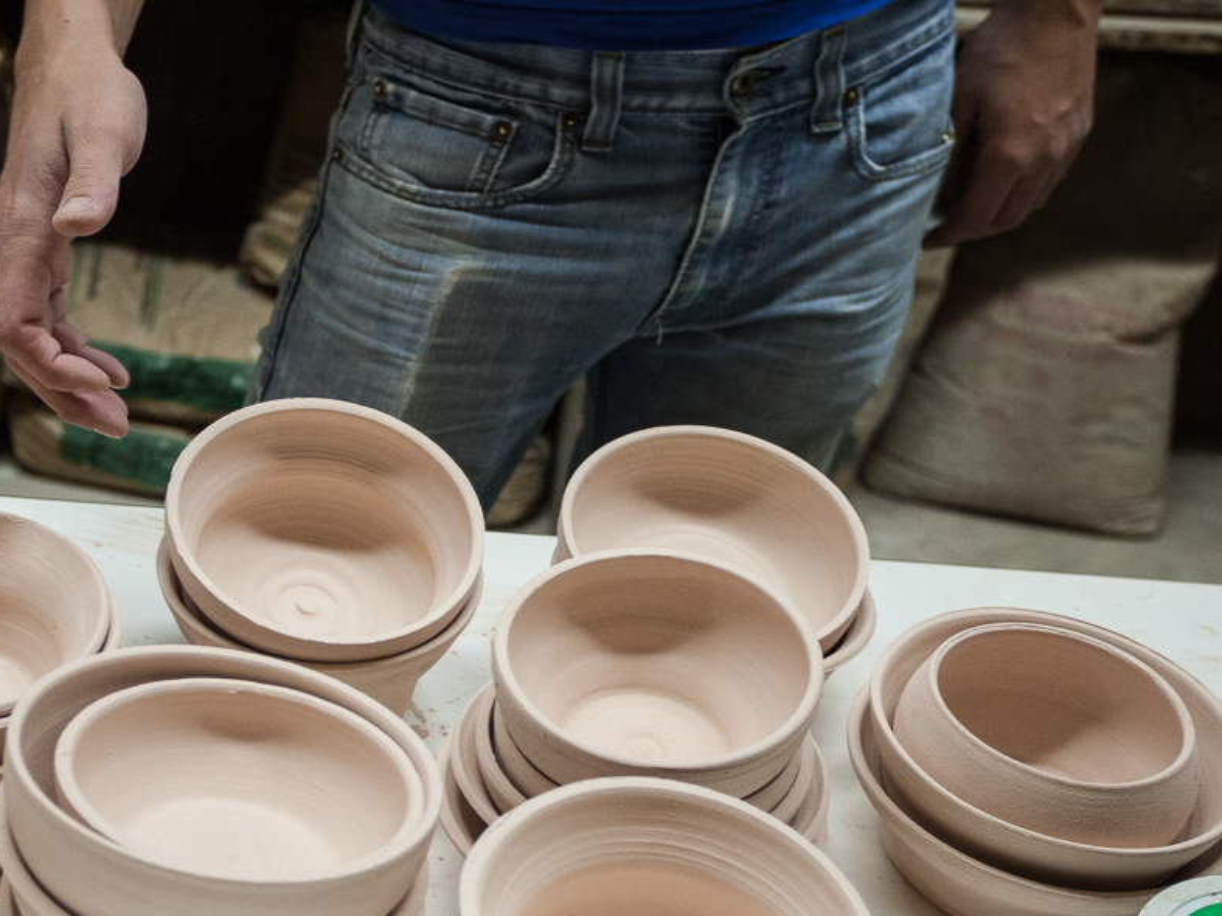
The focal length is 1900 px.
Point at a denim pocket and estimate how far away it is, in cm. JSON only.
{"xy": [446, 142], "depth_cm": 104.7}
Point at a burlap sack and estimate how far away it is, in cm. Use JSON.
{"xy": [1078, 319], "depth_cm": 196.5}
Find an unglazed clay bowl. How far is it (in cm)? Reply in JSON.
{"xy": [236, 780], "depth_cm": 80.3}
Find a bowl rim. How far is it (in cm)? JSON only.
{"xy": [694, 767], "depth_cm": 78.0}
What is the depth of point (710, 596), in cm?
90.1
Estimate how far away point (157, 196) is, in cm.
218.9
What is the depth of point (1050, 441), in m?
2.040
